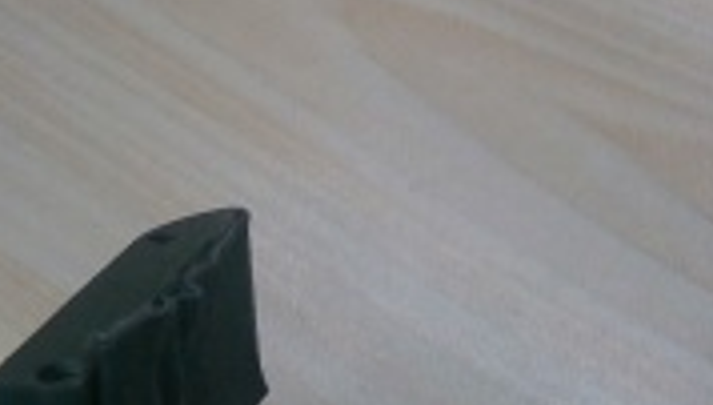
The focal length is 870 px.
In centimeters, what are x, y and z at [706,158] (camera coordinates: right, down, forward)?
(5.4, -0.7, 12.7)

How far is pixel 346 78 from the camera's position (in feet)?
0.477

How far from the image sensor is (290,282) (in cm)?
13.0

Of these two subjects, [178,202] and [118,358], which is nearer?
[118,358]

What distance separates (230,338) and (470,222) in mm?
50

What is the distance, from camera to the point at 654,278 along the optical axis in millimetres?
120

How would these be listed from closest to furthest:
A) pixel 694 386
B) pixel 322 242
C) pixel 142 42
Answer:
pixel 694 386 < pixel 322 242 < pixel 142 42

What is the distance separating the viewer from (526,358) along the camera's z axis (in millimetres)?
118

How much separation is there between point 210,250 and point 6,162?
0.075 metres

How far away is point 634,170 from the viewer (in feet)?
0.421

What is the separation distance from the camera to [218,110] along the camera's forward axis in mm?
147

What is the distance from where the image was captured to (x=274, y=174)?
0.456 feet

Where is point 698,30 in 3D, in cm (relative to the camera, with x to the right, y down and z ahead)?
(5.7, -2.9, 13.8)

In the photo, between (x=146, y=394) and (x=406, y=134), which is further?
(x=406, y=134)

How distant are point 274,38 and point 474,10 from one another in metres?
0.034

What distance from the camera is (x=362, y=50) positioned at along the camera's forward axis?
0.148 meters

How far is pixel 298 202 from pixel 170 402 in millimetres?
62

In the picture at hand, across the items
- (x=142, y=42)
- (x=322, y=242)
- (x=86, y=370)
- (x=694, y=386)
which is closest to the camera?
(x=86, y=370)

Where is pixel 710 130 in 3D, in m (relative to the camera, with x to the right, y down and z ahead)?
(0.055, -0.011, 0.129)

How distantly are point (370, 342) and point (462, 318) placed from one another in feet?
0.044

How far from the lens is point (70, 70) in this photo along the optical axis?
0.156 meters

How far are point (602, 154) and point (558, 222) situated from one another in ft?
0.045
